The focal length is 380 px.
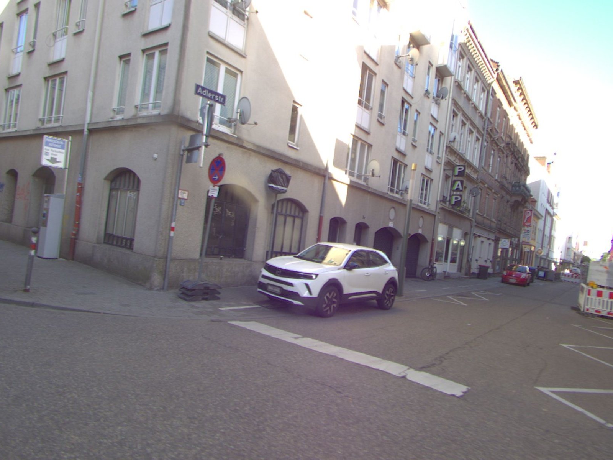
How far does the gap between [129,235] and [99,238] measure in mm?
1108

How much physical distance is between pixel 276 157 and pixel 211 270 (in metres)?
3.49

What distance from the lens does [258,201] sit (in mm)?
10522

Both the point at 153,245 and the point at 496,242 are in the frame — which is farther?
the point at 496,242

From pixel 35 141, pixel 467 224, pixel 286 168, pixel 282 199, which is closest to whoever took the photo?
pixel 282 199

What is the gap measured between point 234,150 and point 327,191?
13.5ft

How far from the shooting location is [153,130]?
8853 millimetres

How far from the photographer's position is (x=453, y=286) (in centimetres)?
2001

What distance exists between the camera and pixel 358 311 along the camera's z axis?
9.41 m

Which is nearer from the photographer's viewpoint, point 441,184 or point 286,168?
point 286,168

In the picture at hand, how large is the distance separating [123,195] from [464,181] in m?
17.0

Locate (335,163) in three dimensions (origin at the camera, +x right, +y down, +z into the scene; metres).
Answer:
(1.03, -2.20, 13.09)

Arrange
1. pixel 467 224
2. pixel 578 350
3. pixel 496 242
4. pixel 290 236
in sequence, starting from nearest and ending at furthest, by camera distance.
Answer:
1. pixel 578 350
2. pixel 290 236
3. pixel 467 224
4. pixel 496 242

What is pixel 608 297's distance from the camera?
45.3 ft

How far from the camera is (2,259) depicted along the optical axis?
9.53 meters

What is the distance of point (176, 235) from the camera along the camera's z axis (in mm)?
8673

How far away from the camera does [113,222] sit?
996 centimetres

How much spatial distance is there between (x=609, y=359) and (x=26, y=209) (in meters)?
16.3

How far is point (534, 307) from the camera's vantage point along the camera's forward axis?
15159 millimetres

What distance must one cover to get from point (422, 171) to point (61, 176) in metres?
15.0

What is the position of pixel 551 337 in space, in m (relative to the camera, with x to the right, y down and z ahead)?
(5.95, 2.50, 8.75)

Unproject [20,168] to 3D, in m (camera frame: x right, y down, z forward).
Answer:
(-9.46, -1.94, 13.28)

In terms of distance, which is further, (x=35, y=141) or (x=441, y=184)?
(x=441, y=184)
